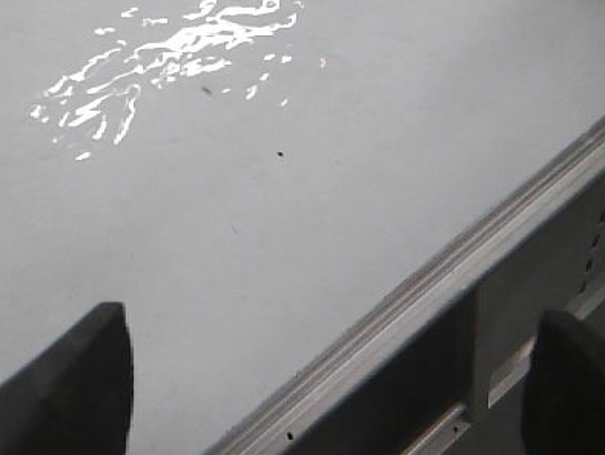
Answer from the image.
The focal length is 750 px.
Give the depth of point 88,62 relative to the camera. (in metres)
Around 0.232 metres.
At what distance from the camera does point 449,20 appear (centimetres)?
Around 26.8 centimetres.
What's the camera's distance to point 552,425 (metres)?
Around 0.106 metres.
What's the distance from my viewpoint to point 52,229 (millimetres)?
Around 237 millimetres.
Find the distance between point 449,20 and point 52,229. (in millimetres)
Around 153 millimetres.
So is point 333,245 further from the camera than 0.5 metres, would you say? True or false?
False.
